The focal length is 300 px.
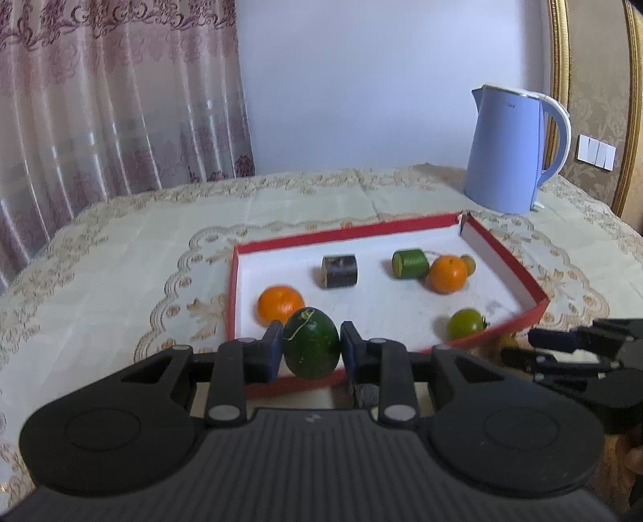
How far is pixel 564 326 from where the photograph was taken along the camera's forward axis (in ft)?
0.782

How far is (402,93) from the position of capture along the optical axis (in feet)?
3.272

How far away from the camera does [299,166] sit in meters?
1.279

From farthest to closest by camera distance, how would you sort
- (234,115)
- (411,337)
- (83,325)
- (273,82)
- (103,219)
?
(234,115), (273,82), (103,219), (83,325), (411,337)

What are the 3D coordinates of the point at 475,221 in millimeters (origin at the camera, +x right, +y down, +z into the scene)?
(219, -43, 361)

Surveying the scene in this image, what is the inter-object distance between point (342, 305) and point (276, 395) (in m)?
0.116

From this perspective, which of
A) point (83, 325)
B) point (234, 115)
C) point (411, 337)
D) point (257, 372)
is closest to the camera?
point (257, 372)

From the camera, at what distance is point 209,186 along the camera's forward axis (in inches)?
24.30

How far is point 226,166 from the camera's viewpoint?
123.0 centimetres

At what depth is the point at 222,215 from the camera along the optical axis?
492mm

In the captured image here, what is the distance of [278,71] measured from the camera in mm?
1064

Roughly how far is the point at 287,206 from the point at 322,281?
0.222 metres

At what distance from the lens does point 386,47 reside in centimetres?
90.3

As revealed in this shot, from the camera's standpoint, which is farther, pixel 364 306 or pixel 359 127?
pixel 359 127

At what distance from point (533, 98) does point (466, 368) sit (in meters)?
0.519

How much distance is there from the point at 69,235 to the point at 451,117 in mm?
1293

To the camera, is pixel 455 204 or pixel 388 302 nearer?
pixel 388 302

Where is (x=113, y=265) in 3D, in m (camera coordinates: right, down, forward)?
(-0.304, 0.017, 0.385)

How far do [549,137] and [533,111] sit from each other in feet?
1.711

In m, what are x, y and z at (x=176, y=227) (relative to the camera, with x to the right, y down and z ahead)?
(-0.230, -0.045, 0.469)

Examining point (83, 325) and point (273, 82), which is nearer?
point (83, 325)

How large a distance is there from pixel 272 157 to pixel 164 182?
0.530m

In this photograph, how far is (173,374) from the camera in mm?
74
